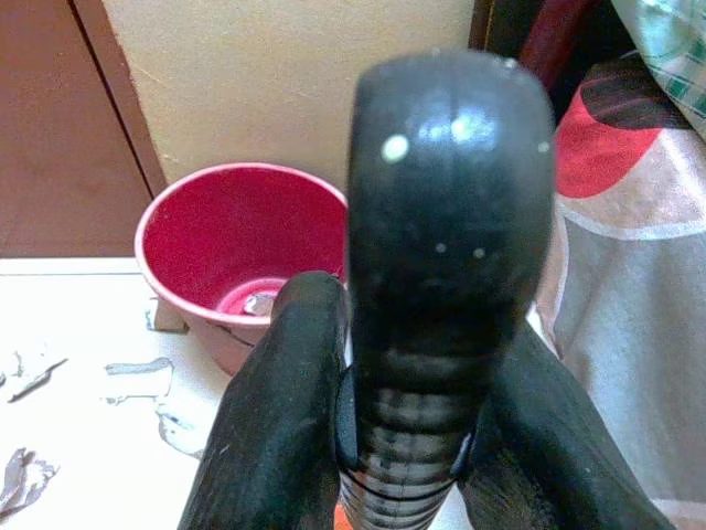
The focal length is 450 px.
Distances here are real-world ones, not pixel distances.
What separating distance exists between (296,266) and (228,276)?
114 millimetres

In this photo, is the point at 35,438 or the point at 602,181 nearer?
the point at 602,181

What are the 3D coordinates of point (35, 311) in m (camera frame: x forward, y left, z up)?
(0.789, 0.562, -0.091)

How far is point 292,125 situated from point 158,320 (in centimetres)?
41.8

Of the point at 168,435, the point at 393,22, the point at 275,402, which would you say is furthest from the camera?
the point at 168,435

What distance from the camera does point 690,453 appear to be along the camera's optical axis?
30.3 cm

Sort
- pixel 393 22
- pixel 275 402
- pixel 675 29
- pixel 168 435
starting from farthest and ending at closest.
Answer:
pixel 168 435
pixel 393 22
pixel 675 29
pixel 275 402

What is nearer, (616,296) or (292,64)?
(616,296)

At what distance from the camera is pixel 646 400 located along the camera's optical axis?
0.332m

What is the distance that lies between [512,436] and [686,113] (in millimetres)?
369

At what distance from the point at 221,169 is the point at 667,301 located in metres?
0.541

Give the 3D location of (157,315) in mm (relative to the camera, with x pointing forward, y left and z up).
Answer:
(780, 342, -96)

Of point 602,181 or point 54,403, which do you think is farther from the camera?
point 54,403

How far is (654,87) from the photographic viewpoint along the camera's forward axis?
350 mm

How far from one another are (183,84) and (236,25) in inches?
4.36

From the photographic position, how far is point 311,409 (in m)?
0.059

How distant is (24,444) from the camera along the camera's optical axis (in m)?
0.665

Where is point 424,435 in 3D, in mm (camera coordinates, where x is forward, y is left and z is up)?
(62, -10, -24)

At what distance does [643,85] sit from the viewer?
35.6cm

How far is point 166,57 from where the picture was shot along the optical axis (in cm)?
54.1

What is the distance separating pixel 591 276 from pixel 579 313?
3.6 cm

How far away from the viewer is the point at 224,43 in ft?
1.730

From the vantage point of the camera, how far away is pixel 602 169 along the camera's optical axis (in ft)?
1.225
